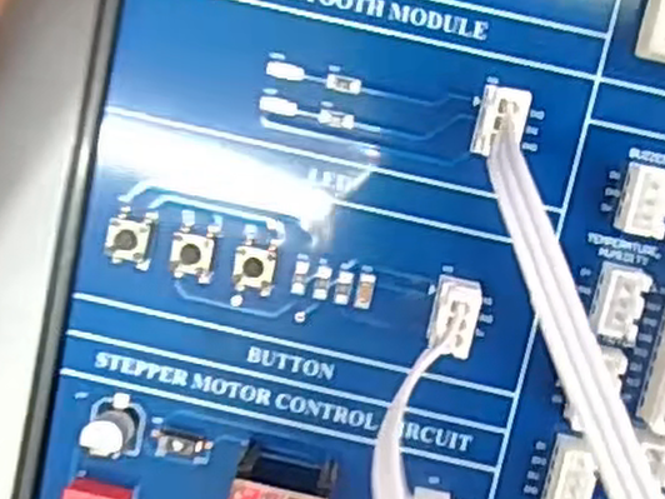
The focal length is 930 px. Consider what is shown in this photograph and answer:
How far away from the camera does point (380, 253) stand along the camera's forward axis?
15.0cm

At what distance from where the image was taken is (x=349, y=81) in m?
0.147

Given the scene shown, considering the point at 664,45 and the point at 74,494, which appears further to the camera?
the point at 74,494

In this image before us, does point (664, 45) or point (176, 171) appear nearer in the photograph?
point (664, 45)

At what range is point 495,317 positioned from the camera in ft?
0.491

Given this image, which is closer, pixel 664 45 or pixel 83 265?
pixel 664 45

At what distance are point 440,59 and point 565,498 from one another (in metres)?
0.072

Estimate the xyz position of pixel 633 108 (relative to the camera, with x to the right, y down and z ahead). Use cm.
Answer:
(4.7, -2.2, 14.3)

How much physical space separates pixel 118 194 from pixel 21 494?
54mm

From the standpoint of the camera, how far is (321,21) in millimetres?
146

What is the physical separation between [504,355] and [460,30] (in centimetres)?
5.2

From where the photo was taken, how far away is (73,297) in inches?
6.11

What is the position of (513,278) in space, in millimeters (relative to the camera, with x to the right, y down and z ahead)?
(29, 5, 148)

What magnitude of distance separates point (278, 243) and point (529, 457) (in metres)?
0.054

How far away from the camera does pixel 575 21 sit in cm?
14.2

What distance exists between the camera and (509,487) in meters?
0.153

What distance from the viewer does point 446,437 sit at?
153mm

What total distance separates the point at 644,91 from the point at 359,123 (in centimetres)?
4.5

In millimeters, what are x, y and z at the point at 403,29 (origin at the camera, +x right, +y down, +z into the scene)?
(11, -34, 145)

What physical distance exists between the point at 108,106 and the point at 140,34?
0.012 m

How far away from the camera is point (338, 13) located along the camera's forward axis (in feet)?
0.478
